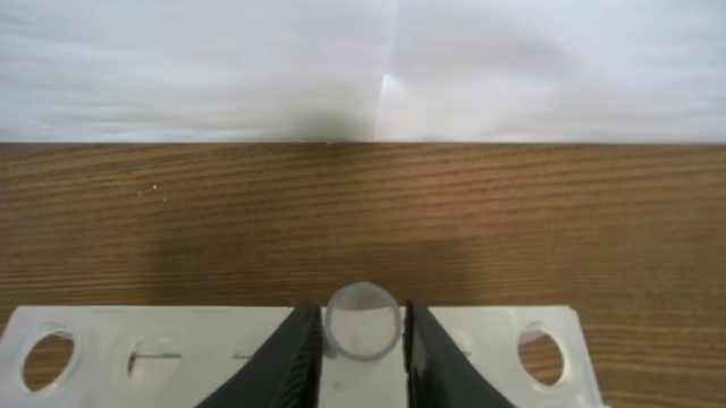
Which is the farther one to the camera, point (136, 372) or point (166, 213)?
point (166, 213)

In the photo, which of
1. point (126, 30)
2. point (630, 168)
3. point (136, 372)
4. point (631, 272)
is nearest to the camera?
point (136, 372)

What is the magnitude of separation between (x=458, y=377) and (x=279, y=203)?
0.644ft

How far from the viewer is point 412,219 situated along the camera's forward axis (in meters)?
0.244

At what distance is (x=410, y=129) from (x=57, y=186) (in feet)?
0.792

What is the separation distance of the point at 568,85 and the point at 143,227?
0.941ft

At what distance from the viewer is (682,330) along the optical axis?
0.217 meters

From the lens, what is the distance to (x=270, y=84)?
22.7 centimetres

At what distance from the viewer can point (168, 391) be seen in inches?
4.24

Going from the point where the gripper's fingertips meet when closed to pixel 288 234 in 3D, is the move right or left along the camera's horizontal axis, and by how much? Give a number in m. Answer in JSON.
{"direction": "left", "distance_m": 0.047}

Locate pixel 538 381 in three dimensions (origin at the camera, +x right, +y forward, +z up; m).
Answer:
(0.056, 0.117, -0.055)

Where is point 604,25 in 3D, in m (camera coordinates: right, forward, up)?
(0.133, 0.202, 0.101)

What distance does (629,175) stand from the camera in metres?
0.273

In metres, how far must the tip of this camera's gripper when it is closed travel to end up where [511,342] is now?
0.054

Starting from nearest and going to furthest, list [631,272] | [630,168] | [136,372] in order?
1. [136,372]
2. [631,272]
3. [630,168]

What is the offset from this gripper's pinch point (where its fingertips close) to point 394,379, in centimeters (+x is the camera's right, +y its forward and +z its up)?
(0.9, 1.6, -2.4)

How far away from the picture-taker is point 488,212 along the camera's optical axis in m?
0.250

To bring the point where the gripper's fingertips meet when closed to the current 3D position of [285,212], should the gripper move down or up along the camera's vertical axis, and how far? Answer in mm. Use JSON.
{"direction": "up", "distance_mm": 26}

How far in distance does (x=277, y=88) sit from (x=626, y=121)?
0.252 m

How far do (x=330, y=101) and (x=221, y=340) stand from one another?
0.169m

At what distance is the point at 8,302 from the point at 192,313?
16.9cm

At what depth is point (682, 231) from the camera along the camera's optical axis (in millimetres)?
251

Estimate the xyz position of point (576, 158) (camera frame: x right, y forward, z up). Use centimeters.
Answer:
(16.2, 27.9, 3.8)

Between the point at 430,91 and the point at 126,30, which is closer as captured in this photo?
the point at 126,30

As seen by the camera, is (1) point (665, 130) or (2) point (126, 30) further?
(1) point (665, 130)

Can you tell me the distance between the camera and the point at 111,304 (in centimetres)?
20.7

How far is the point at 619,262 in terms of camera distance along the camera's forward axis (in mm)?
237
